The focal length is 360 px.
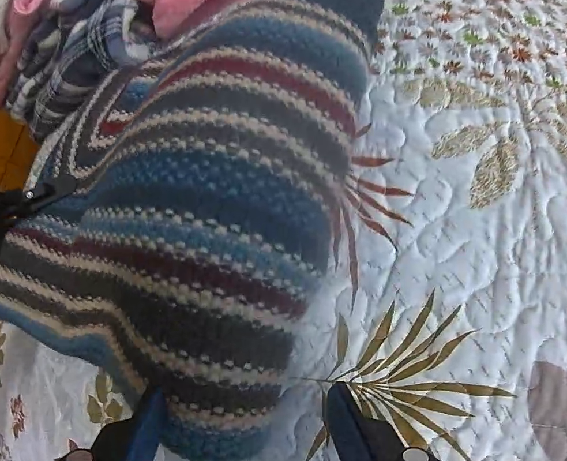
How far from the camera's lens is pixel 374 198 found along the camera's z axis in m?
0.182

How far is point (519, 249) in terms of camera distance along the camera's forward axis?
0.135 meters

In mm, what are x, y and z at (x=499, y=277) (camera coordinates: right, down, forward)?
(97, 16, 136)

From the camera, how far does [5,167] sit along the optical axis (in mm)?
1108

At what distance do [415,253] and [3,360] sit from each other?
56.4cm

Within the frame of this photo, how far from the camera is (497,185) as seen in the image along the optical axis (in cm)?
15.0

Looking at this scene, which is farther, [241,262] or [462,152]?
[462,152]

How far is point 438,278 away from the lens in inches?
5.92

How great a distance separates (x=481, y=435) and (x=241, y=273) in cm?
12.1

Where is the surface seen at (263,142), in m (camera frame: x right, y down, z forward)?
(-0.007, -0.035, 0.137)

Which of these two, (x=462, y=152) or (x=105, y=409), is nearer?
(x=462, y=152)

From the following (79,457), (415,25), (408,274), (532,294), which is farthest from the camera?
(415,25)

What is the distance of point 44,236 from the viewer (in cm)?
22.2

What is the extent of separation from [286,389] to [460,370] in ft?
0.282

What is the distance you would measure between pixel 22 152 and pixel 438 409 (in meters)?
1.594

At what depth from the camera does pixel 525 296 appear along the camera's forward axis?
12.7 cm

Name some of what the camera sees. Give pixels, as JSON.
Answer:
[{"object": "striped knit garment", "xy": [186, 205]}]

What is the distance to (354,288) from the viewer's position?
169 mm
